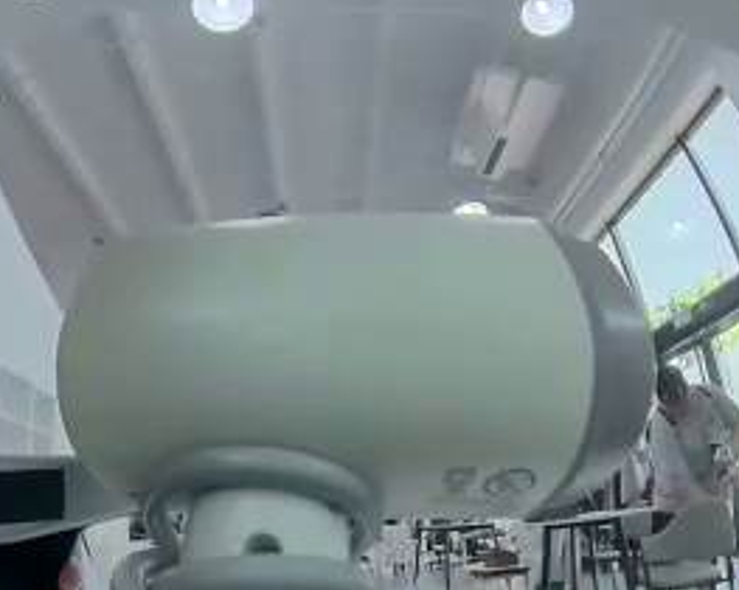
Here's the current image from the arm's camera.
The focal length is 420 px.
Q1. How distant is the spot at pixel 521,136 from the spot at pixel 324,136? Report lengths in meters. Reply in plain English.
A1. Measured point to point, the spot at pixel 324,136 and the spot at pixel 521,136 are 2.232 meters apart.

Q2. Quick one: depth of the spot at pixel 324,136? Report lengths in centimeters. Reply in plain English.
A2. The distance between the lens and the spot at pixel 324,136 is 536.3 centimeters.

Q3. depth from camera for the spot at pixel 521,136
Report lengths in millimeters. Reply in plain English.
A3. The estimated depth of the spot at pixel 521,136 from the camera is 5034 millimeters.

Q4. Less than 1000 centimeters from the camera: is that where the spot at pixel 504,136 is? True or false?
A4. True.

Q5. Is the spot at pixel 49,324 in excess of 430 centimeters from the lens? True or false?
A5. False.

